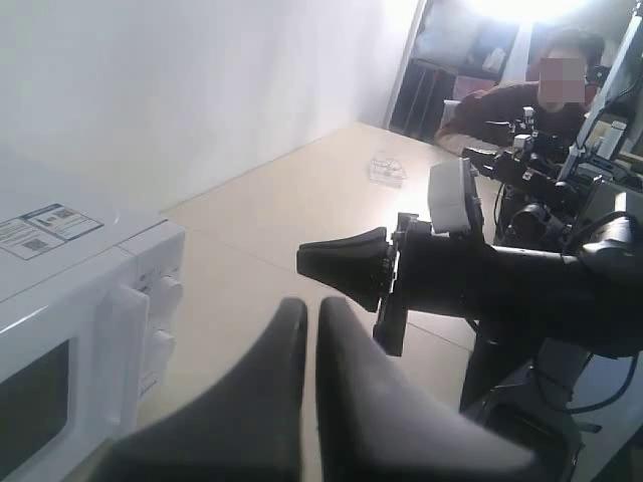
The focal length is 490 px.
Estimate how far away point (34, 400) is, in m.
0.412
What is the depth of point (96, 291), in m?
0.457
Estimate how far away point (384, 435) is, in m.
0.060
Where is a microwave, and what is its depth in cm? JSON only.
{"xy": [92, 290], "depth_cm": 45.2}
